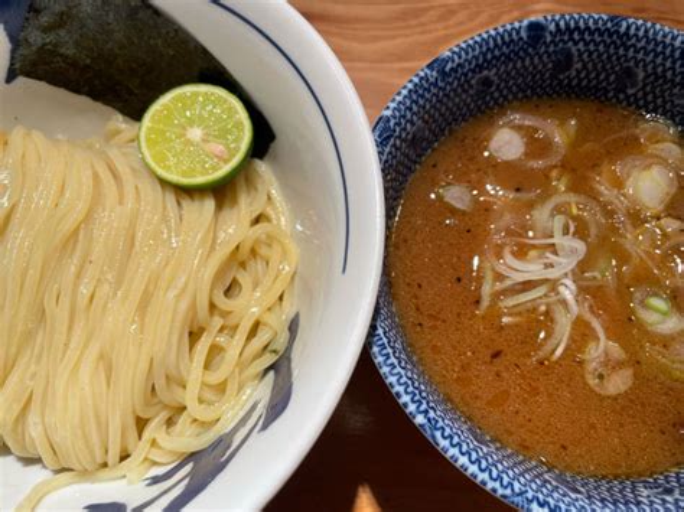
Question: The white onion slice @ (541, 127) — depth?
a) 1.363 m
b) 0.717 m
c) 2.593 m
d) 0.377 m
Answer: d

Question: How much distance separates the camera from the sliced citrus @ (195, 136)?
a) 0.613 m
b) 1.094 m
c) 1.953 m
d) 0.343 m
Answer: d

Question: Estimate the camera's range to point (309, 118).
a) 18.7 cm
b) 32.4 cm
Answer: b

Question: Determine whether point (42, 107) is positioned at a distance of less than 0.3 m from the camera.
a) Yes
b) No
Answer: b

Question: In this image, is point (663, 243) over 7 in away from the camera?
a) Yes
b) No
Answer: a

